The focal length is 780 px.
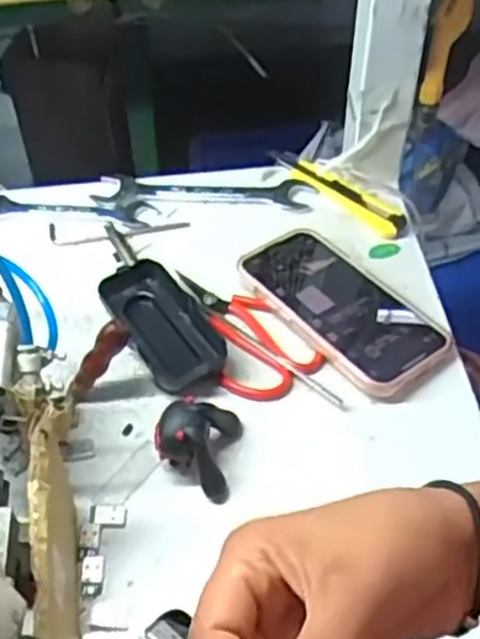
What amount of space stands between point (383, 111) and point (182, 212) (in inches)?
6.74

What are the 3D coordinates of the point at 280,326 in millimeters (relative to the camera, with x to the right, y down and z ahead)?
(27, 5, 549)

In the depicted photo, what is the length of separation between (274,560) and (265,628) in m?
0.03

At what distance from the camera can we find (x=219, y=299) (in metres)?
0.57

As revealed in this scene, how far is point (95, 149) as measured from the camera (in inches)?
68.52

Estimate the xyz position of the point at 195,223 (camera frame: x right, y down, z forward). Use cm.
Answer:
(-3.7, -7.7, 62.9)

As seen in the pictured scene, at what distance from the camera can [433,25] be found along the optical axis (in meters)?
0.85

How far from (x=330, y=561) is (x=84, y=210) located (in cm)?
44.4

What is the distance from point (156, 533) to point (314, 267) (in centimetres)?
22.8

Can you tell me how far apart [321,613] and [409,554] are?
3.5 centimetres

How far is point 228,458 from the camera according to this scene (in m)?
0.48

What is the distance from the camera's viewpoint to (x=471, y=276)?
109.5 centimetres

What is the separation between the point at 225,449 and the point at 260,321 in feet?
0.36

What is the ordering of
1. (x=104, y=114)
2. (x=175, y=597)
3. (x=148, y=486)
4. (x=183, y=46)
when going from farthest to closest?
(x=104, y=114), (x=183, y=46), (x=148, y=486), (x=175, y=597)

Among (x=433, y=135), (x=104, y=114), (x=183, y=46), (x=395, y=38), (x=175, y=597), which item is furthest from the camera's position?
(x=104, y=114)

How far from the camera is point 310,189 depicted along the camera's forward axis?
0.64 meters

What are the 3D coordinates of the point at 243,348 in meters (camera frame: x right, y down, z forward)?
(0.002, 0.020, 0.540)

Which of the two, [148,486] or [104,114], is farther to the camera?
[104,114]

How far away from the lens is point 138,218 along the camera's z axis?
627 mm

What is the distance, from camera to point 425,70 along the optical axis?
35.99 inches

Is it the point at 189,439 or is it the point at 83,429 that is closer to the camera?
the point at 189,439

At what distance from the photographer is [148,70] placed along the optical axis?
1.61 m

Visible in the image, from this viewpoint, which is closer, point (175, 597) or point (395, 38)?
point (175, 597)
